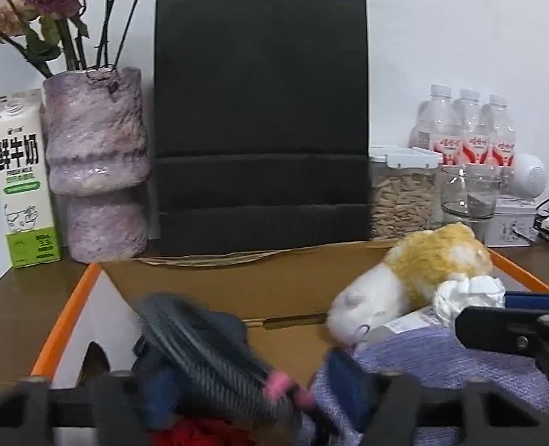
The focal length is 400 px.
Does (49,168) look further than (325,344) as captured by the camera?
Yes

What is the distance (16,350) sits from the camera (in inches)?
11.29

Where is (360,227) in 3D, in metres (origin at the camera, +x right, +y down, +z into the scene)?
(0.110, 0.005, 0.503)

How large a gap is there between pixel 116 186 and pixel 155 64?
0.150 meters

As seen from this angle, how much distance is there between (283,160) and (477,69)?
410 mm

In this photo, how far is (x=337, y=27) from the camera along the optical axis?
429mm

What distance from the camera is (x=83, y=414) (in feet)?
0.269

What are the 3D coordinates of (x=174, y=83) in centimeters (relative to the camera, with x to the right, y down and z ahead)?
(-11.2, -16.1, 42.9)

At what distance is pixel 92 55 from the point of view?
42.0cm

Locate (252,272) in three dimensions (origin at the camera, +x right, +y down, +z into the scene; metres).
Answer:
(-0.018, 0.040, 0.323)

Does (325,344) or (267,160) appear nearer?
(325,344)

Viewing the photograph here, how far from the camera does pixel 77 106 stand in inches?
15.75

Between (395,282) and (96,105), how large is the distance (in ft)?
1.192

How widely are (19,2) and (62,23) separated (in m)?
0.090

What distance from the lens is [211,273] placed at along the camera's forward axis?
1.036ft

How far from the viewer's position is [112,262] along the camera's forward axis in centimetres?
29.9

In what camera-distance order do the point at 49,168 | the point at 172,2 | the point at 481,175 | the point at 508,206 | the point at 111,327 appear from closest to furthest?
the point at 111,327
the point at 172,2
the point at 49,168
the point at 508,206
the point at 481,175

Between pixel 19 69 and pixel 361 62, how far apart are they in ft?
1.604

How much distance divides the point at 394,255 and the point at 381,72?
37.6cm

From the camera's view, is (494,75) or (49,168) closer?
(49,168)

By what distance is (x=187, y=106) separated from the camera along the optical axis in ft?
1.436

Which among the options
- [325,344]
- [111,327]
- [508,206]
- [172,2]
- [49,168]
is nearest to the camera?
[111,327]

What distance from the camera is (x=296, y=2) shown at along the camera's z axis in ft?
1.387
